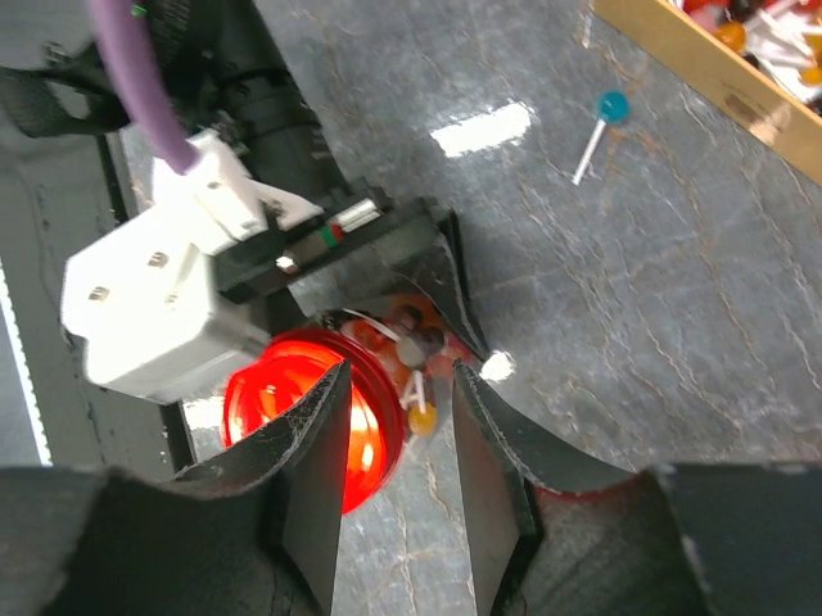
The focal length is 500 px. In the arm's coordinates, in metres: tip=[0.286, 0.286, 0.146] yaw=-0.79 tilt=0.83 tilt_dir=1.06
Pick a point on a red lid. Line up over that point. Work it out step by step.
Red lid: at (266, 388)
Where the gripper would land: (461, 337)
Gap right in the picture ≈ -0.050 m
Gap up in the picture ≈ -0.008 m
Picture right, in the arm's axes = (cos(yaw), sin(yaw)) = (cos(-0.79), sin(-0.79)) = (0.704, -0.710)
Picture up, in the arm's axes = (-sin(yaw), cos(yaw)) = (0.710, 0.704)
Move = gap right * picture right + gap up * picture up = -0.050 * (0.704, -0.710) + (-0.008) * (0.710, 0.704) = (-0.041, 0.030) m
Goal = tip + move = (0.286, 0.286) + (-0.041, 0.030) = (0.245, 0.316) m
Distance to move = sqrt((-0.041)^2 + 0.030^2) = 0.051 m
Lined up before the move (within 0.02 m)? 0.051 >= 0.02, so no
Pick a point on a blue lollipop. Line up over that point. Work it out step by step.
Blue lollipop: at (612, 105)
Where the gripper would land: (461, 337)
Gap right in the picture ≈ 0.067 m
Gap up in the picture ≈ 0.109 m
Picture right, in the arm's axes = (cos(yaw), sin(yaw)) = (cos(-0.79), sin(-0.79)) = (0.704, -0.710)
Picture up, in the arm's axes = (-sin(yaw), cos(yaw)) = (0.710, 0.704)
Move = gap right * picture right + gap up * picture up = 0.067 * (0.704, -0.710) + 0.109 * (0.710, 0.704) = (0.125, 0.029) m
Goal = tip + move = (0.286, 0.286) + (0.125, 0.029) = (0.411, 0.315) m
Distance to move = sqrt(0.125^2 + 0.029^2) = 0.128 m
Lined up before the move (within 0.02 m)? 0.128 >= 0.02, so no
